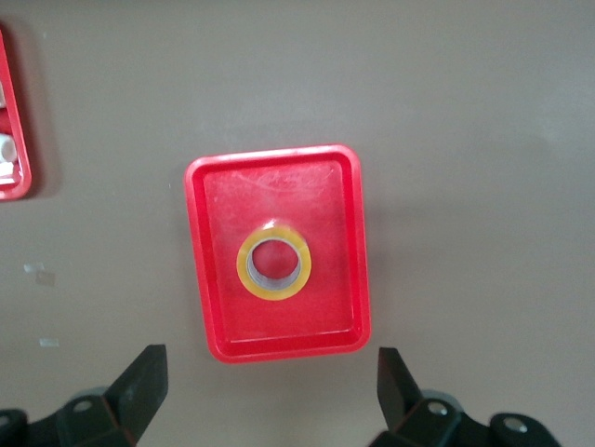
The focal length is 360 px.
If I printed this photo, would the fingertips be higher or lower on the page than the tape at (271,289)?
lower
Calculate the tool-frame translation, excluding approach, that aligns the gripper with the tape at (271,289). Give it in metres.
left 0.028; down 0.082
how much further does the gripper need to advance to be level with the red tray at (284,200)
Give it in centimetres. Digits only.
41.7
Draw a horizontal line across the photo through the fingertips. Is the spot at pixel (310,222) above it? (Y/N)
Y
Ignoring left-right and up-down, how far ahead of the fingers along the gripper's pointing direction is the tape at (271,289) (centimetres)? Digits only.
37.7
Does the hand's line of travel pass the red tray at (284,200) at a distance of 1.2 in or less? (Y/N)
N
